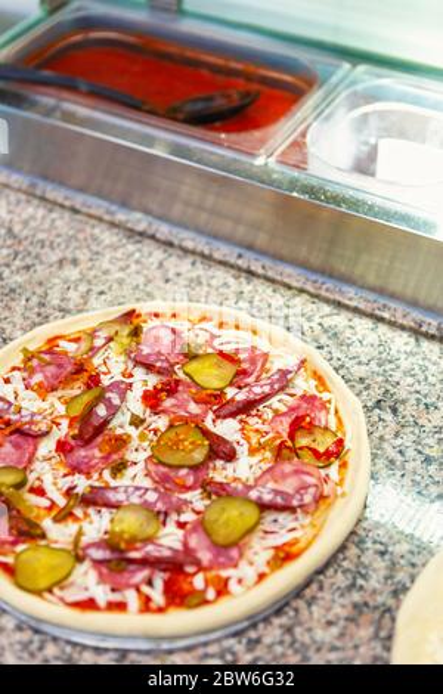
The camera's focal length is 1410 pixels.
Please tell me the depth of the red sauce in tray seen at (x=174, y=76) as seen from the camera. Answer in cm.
149.6
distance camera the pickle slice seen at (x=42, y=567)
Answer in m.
1.015
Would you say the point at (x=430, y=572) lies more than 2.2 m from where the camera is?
No
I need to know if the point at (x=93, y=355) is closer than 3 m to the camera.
Yes
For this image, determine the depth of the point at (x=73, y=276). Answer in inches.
52.0
